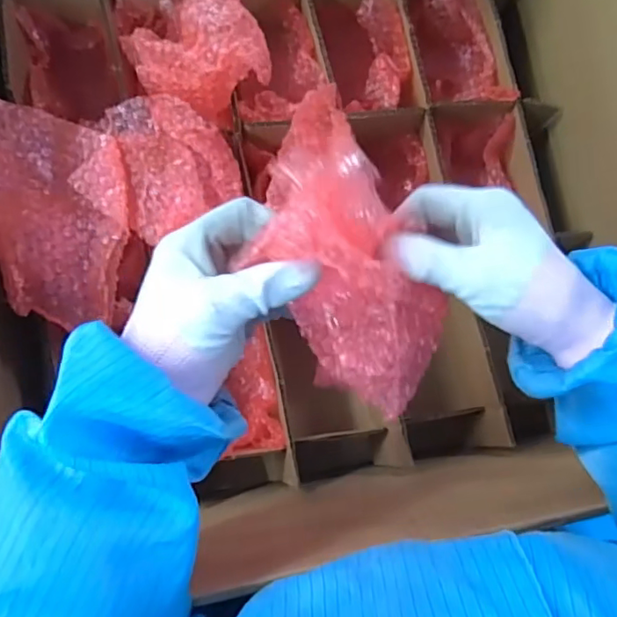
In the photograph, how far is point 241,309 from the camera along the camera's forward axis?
0.255 metres

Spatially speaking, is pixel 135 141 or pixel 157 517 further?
pixel 135 141

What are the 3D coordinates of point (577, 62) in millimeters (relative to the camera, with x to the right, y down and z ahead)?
(253, -231, 487)

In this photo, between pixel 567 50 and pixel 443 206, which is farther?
pixel 567 50

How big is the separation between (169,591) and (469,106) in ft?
1.545

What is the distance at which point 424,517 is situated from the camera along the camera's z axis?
0.347 meters

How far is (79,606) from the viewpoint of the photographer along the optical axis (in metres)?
0.242

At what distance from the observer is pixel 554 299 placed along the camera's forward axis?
25.0 centimetres

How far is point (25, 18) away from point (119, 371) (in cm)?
46.9

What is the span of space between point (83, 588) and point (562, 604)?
0.627 feet

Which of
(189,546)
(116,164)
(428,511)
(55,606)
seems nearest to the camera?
(55,606)

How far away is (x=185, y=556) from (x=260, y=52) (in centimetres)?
37.0

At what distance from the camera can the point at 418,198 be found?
0.935 ft

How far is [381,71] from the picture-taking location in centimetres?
52.6

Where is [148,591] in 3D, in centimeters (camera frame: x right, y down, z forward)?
(-7.0, 12.7, 25.7)

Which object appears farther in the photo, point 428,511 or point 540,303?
point 428,511

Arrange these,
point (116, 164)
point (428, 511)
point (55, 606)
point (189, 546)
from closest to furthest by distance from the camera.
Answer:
point (55, 606) → point (189, 546) → point (428, 511) → point (116, 164)

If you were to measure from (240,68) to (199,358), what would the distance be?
0.298 m

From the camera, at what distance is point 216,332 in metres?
0.253

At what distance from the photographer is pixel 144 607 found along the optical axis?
0.256 meters

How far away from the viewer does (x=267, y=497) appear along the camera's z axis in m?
0.473

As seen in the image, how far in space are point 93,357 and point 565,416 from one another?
9.55 inches

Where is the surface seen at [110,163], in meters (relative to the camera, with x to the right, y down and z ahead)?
(-0.157, -0.117, 0.460)
